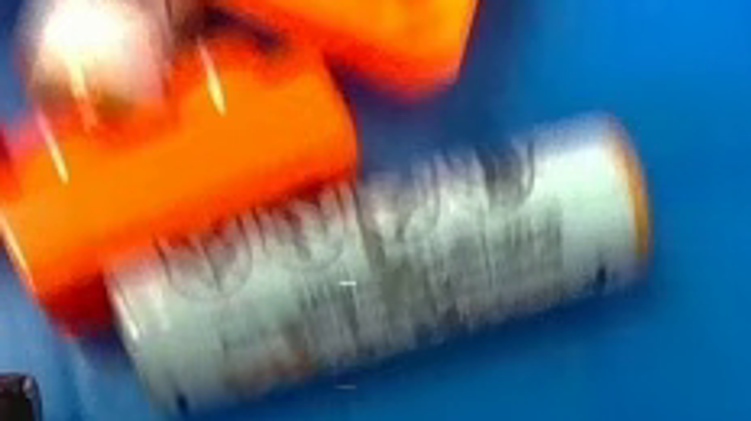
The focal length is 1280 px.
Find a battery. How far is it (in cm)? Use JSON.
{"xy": [373, 270], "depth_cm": 10.7}
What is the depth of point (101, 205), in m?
0.10
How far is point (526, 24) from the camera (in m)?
0.12
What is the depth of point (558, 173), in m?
0.11
